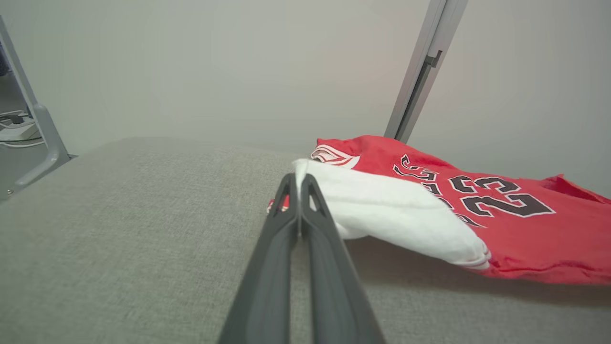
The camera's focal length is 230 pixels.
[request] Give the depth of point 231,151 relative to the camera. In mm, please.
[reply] 337
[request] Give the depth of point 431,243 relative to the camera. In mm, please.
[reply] 131
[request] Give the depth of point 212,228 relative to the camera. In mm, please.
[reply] 210
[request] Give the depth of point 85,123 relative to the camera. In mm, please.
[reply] 671
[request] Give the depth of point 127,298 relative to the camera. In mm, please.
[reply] 154
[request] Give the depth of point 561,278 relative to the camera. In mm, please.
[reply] 155
